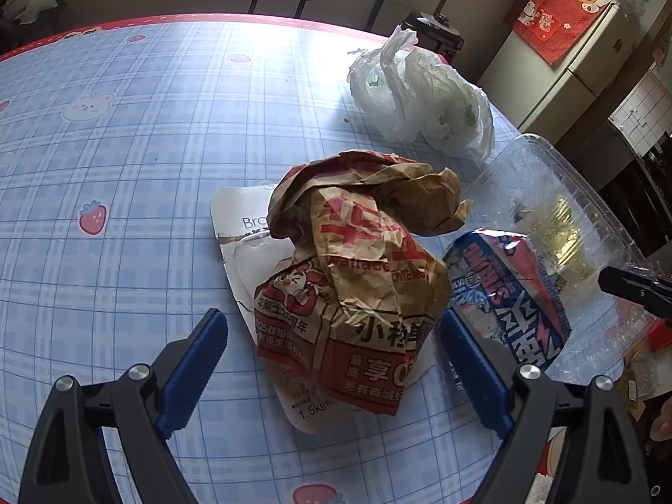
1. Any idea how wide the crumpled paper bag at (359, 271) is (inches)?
About 3.1 inches, judging by the image.
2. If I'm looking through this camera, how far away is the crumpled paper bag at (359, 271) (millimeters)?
Estimated at 118 millimeters.
